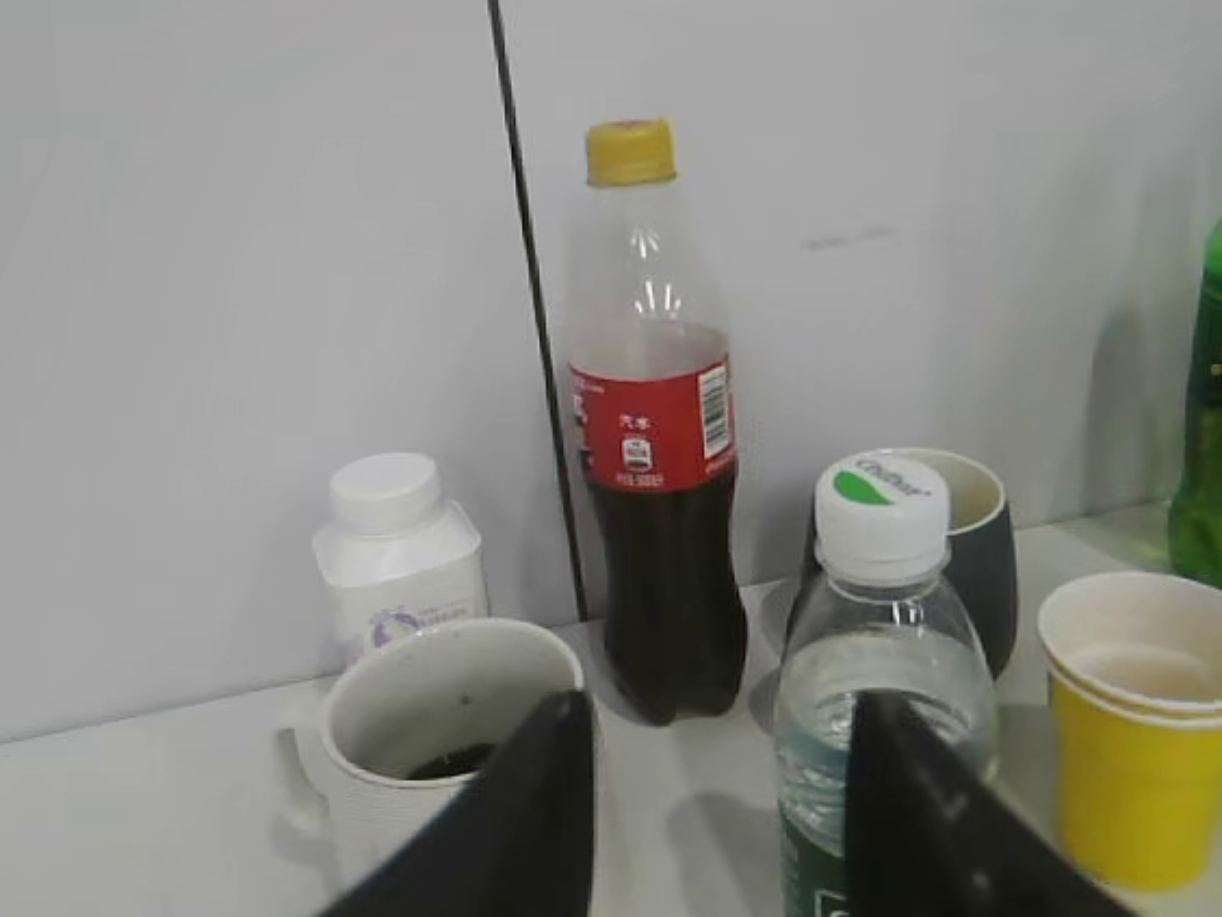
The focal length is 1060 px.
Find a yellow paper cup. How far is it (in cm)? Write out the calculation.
Location: (1166, 670)
Edge pixels: (1154, 575), (1187, 881)
Size in the image = √((1187 - 1154)² + (881 - 575)²) = 308 px
Physical size ≈ 9.9 cm
Distance from the camera = focal length × physical size / size in the image = 1060 × 9.9 / 308 = 34.1 cm
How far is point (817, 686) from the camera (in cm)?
26.8
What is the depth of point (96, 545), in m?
0.444
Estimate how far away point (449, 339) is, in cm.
45.0
